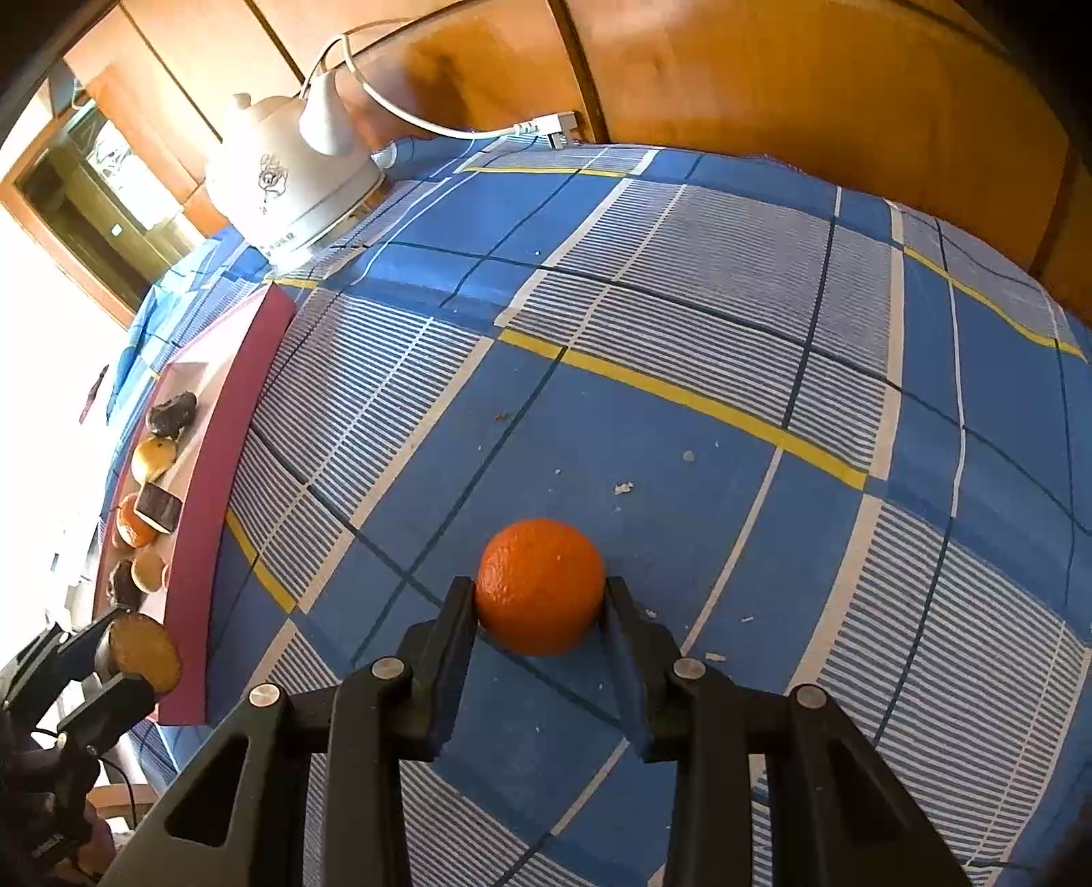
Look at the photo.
[request] Find the true width of the orange @ [540, 574]. Report lengths in centimeters. Answer in JSON.
[reply] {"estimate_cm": 3.4}
[request] Find the distance between the white kettle and the camera. Report lengths in centimeters. Answer in JSON.
[reply] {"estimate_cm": 23.9}
